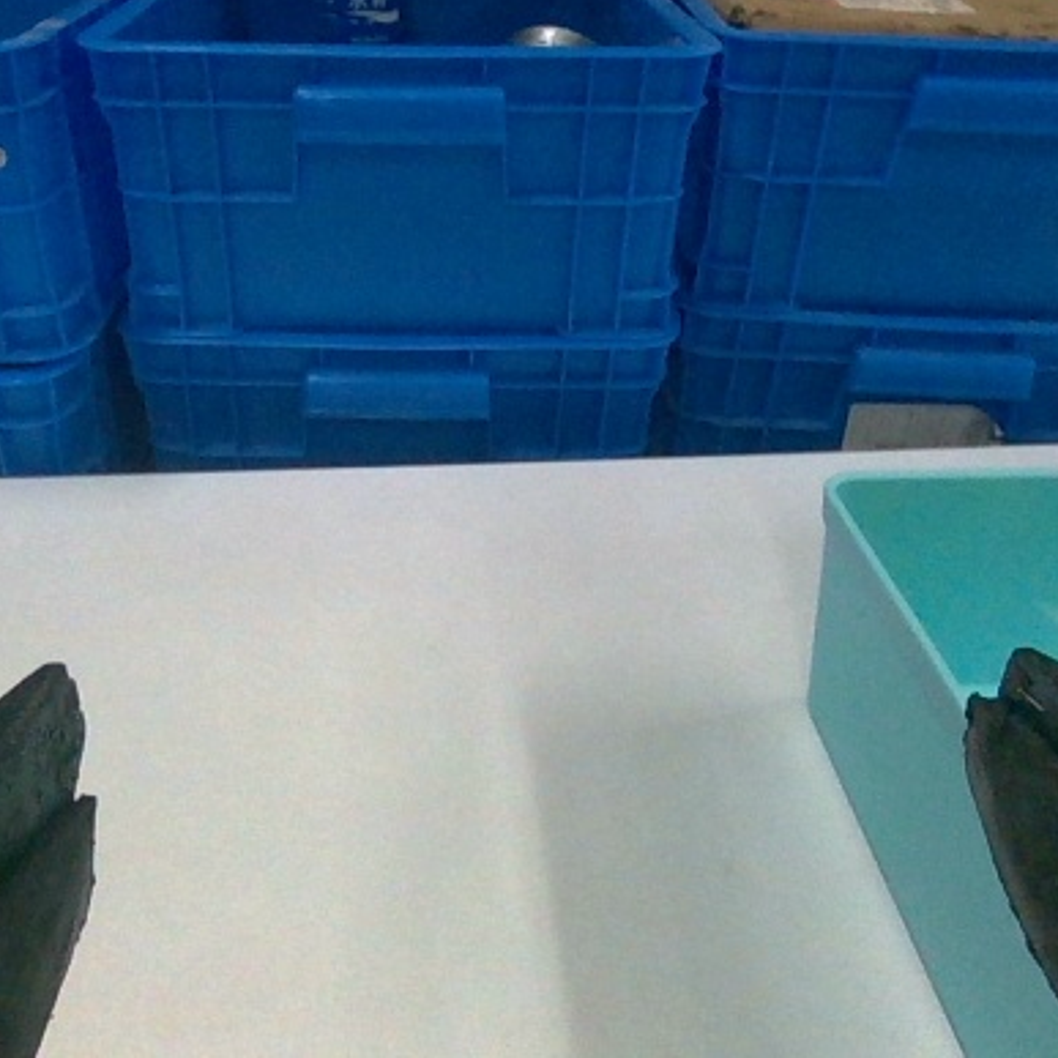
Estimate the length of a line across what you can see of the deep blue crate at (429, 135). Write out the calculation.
Actual size ≈ 28.6 cm
Edges: (116, 135), (687, 135)
Apparent size = 687 - 116 = 571 px
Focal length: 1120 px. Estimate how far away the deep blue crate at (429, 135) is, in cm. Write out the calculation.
Depth = focal length * actual size / apparent size = 1120 * 28.6 / 571 = 56.1 cm
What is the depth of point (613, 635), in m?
0.476
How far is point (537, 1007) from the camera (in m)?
0.330
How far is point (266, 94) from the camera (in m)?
0.536
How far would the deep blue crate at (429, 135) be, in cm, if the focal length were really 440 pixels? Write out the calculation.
Depth = focal length * actual size / apparent size = 440 * 28.6 / 571 = 22.0 cm
